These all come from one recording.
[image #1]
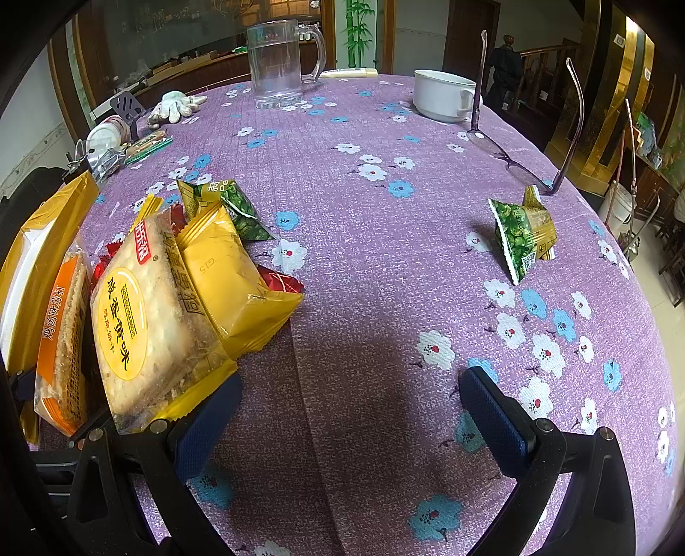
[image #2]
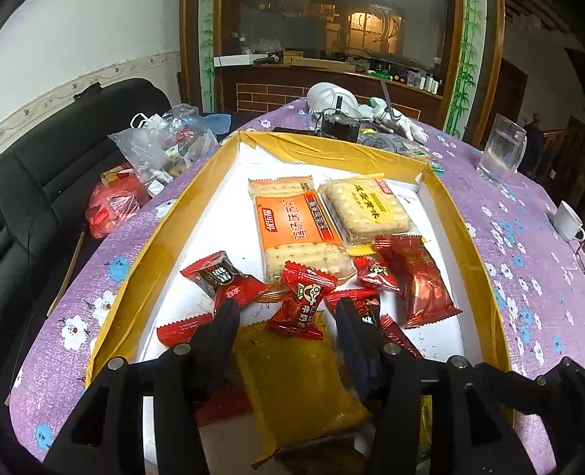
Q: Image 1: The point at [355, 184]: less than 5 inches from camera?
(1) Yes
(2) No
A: 2
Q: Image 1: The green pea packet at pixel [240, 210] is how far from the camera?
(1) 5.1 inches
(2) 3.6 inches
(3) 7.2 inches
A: 1
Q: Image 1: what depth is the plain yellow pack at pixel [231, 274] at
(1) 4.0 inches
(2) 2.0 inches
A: 1
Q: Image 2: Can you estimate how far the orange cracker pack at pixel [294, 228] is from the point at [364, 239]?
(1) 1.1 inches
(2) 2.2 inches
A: 2
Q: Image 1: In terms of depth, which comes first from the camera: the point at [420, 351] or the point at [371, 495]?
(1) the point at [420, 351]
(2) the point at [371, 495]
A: 2
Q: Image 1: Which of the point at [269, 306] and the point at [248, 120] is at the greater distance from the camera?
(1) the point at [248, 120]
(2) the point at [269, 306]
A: 1
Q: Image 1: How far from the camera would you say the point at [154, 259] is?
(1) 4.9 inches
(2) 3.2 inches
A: 2
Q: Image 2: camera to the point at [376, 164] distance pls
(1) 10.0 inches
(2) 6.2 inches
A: 1
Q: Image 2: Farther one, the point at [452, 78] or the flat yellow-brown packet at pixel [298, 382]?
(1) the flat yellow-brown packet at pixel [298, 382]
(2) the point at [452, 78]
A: 2
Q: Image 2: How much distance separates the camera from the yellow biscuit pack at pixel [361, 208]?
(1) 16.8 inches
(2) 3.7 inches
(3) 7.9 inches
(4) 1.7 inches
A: 3
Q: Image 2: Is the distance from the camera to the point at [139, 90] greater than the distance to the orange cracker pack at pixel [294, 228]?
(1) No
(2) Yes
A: 2
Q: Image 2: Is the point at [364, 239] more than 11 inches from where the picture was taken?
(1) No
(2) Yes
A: 1
